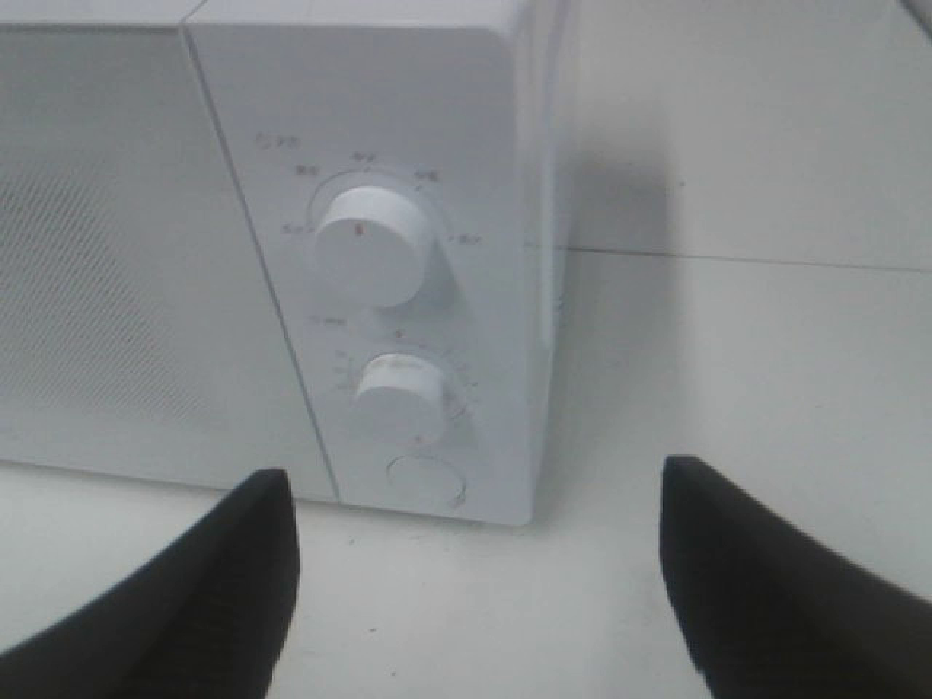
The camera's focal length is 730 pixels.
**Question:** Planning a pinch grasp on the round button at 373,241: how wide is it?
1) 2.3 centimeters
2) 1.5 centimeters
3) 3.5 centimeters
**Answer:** 3) 3.5 centimeters

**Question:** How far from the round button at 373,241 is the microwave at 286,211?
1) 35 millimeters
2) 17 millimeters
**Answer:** 1) 35 millimeters

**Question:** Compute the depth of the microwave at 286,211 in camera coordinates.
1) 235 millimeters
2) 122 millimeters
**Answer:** 1) 235 millimeters

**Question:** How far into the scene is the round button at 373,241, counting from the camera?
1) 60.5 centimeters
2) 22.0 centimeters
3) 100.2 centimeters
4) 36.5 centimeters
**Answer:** 2) 22.0 centimeters

